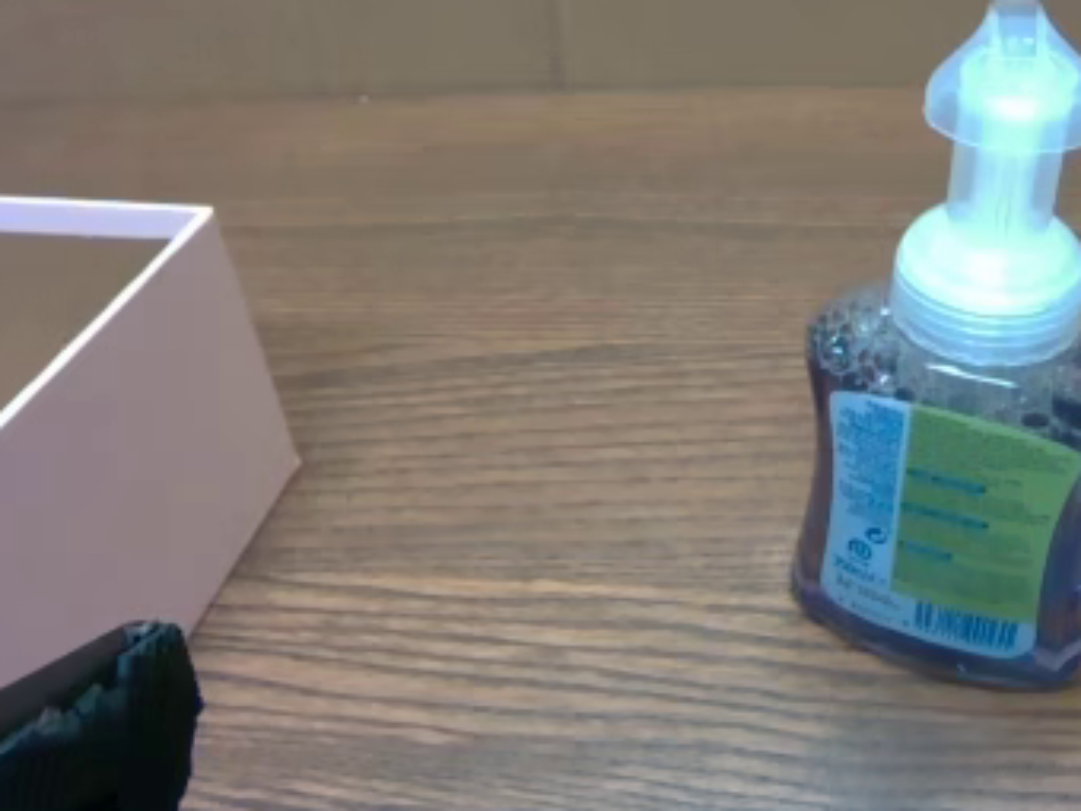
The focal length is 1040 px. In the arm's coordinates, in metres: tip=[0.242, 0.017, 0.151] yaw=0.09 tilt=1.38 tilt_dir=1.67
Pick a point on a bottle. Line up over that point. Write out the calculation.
Bottle: pixel (984, 402)
Where the gripper would land: below the image
Offset right in the image ≈ 0.067 m
Offset up in the image ≈ 0.117 m
Image right, in the arm's axes = (cos(yaw), sin(yaw)) = (cos(0.09), sin(0.09)) = (0.996, 0.090)
Image up, in the arm's axes = (-sin(yaw), cos(yaw)) = (-0.090, 0.996)
Move = offset right × image right + offset up × image up = 0.067 × (0.996, 0.090) + 0.117 × (-0.090, 0.996) = (0.056, 0.123) m
Goal = tip + move = (0.242, 0.017) + (0.056, 0.123) = (0.298, 0.140) m
Length of the move = √(0.056² + 0.123²) = 0.135 m
Lined up before the move (within 0.02 m)? 0.135 ≥ 0.02, so no
